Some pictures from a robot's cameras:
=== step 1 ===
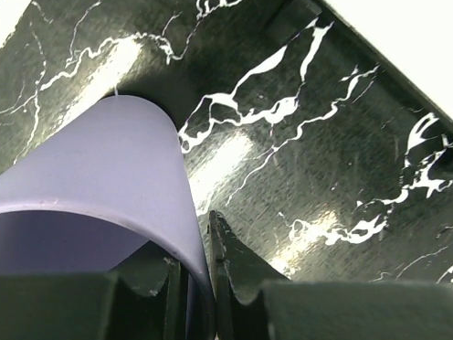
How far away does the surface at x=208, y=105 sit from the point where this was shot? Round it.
around 0.21 m
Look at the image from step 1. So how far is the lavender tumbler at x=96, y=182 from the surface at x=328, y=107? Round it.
around 0.16 m
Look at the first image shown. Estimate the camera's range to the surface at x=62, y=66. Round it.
around 0.19 m
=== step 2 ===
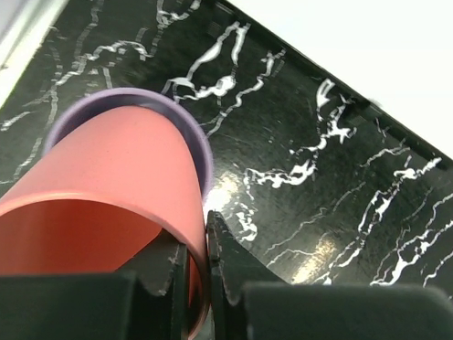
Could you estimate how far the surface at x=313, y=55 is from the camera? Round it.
around 0.28 m
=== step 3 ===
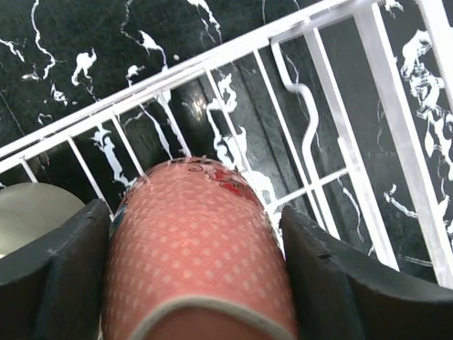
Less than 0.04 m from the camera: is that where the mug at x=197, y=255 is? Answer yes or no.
no
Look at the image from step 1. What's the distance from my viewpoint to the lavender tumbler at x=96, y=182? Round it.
around 0.09 m
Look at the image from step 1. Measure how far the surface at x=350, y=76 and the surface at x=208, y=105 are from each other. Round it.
around 0.08 m
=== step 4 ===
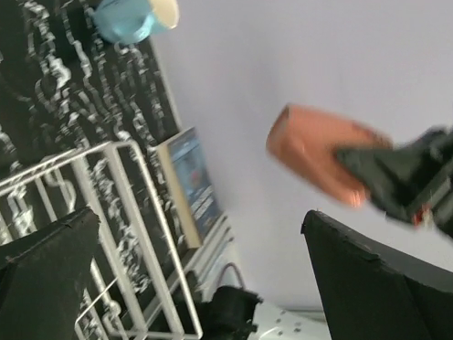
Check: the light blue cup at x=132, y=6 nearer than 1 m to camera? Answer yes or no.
yes
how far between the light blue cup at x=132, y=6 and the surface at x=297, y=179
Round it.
around 0.48 m
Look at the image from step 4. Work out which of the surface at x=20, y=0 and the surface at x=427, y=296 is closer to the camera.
the surface at x=427, y=296
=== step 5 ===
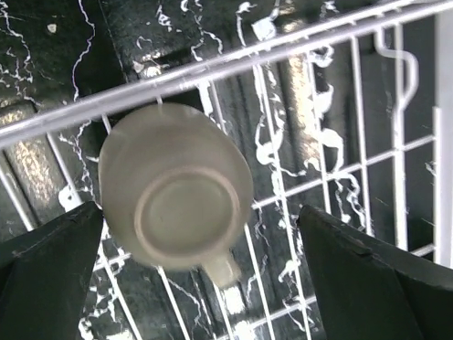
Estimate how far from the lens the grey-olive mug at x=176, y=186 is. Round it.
around 0.13 m
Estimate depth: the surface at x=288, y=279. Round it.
around 0.29 m
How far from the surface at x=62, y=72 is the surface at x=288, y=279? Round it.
around 0.22 m
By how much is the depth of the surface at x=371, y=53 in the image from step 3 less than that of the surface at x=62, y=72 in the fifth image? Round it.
0.06 m
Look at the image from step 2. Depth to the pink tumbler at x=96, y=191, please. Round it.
around 0.09 m
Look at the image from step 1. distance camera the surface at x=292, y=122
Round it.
around 0.21 m
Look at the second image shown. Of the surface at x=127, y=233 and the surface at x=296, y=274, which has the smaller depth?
the surface at x=127, y=233
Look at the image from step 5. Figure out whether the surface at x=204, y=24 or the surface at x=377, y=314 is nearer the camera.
the surface at x=377, y=314
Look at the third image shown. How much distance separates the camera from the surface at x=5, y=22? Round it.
around 0.20 m
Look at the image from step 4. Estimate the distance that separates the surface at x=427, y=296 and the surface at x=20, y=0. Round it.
around 0.51 m
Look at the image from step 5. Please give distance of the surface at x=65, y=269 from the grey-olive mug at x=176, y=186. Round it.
around 0.04 m
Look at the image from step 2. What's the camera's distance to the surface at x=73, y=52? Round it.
around 0.28 m
